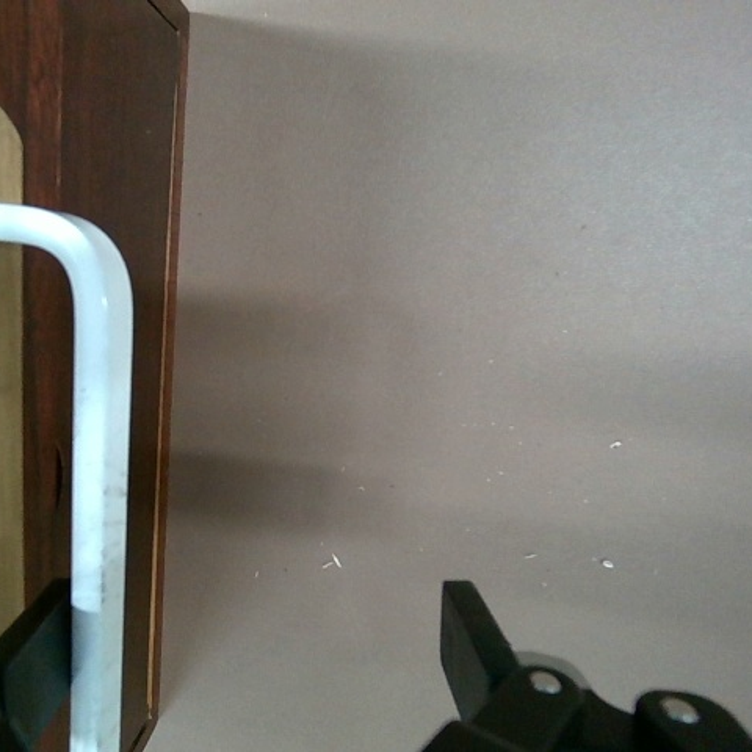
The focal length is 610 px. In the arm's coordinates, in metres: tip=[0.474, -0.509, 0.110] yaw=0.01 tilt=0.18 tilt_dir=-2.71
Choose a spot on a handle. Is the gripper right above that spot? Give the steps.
Handle: at (93, 262)
Where the gripper would land: (320, 476)
Gap right in the image ≈ -0.020 m
Gap up in the image ≈ 0.092 m
Image right, in the arm's axes = (cos(yaw), sin(yaw)) = (cos(0.01), sin(0.01)) = (1.000, 0.010)
Image up, in the arm's axes = (-sin(yaw), cos(yaw)) = (-0.010, 1.000)
Move = gap right × image right + gap up × image up = -0.020 × (1.000, 0.010) + 0.092 × (-0.010, 1.000) = (-0.021, 0.092) m
Goal = tip + move = (0.474, -0.509) + (-0.021, 0.092) = (0.453, -0.417) m
Distance to move = √((-0.021)² + 0.092²) = 0.094 m
Lined up (within 0.02 m)? 0.094 ≥ 0.02, so no
